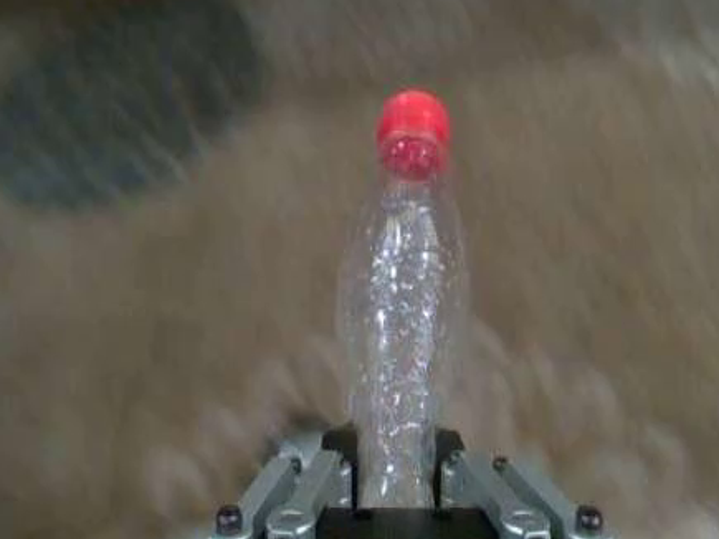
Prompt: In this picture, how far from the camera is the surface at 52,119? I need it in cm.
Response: ~70.6 cm

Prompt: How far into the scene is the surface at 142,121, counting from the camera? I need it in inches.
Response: ~26.7 in

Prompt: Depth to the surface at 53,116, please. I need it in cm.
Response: ~70.8 cm

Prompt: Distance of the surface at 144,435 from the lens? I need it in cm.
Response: ~44.1 cm

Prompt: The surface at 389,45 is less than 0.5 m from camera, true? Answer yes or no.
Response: No

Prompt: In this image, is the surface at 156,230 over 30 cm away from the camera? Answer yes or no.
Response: Yes

